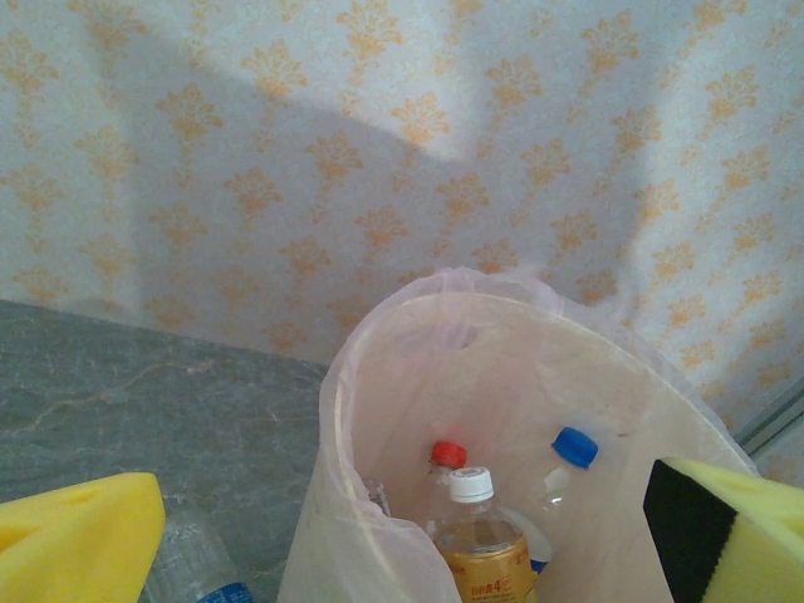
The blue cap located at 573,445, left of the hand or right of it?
right

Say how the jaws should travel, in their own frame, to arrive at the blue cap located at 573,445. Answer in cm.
12.9 to the right / 18.6 down / 22.0 forward

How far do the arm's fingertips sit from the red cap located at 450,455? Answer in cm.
34.2

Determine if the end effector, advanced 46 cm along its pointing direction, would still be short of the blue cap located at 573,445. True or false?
false

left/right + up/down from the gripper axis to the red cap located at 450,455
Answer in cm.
4.1 to the right / 22.7 down

